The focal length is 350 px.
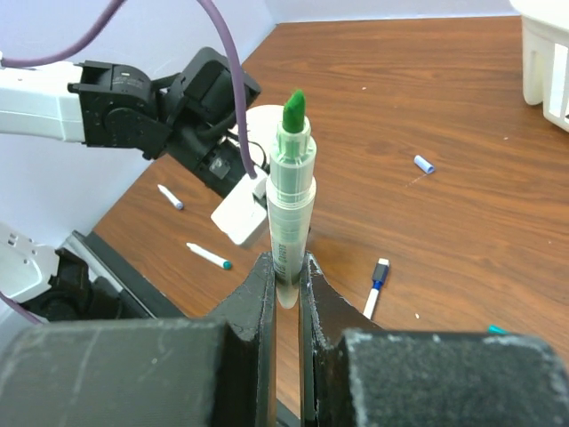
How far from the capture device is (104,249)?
0.687 m

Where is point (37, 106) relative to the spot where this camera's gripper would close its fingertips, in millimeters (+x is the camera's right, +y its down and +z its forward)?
(-217, -115, 147)

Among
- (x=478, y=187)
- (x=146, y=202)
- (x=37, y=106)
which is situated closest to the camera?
(x=37, y=106)

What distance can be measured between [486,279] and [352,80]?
44.6 centimetres

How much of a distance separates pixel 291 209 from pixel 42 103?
311 mm

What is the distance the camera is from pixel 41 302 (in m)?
0.460

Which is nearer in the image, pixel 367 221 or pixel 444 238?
pixel 444 238

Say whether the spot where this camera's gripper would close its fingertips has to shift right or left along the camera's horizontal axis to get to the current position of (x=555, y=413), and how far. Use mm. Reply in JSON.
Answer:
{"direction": "right", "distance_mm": 23}

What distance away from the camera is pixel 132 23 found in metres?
0.706

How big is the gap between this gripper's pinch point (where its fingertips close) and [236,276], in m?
0.380

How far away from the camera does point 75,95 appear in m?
0.297

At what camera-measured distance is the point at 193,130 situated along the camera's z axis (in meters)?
0.356

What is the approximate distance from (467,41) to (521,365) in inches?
27.70

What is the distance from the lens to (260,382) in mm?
56

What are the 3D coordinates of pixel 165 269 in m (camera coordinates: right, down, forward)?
(-0.211, 0.085, 0.584)

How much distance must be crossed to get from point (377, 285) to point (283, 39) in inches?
27.86

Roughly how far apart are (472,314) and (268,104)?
21.89 inches

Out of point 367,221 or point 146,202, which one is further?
point 146,202

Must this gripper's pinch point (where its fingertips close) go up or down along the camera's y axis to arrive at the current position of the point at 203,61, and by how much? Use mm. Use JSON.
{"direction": "up", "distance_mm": 161}

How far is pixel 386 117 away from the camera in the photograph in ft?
1.871

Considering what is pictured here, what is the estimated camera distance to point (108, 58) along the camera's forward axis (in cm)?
69.5

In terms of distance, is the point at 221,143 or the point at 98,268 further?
the point at 98,268

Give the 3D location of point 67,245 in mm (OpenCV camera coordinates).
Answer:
(-480, 57, 740)

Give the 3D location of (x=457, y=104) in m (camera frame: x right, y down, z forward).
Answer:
(0.251, -0.173, 0.525)

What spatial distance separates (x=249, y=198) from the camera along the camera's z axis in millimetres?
316

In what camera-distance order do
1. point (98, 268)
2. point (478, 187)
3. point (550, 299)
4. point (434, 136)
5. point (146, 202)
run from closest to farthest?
point (550, 299)
point (478, 187)
point (434, 136)
point (98, 268)
point (146, 202)

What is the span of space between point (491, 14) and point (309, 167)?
720 millimetres
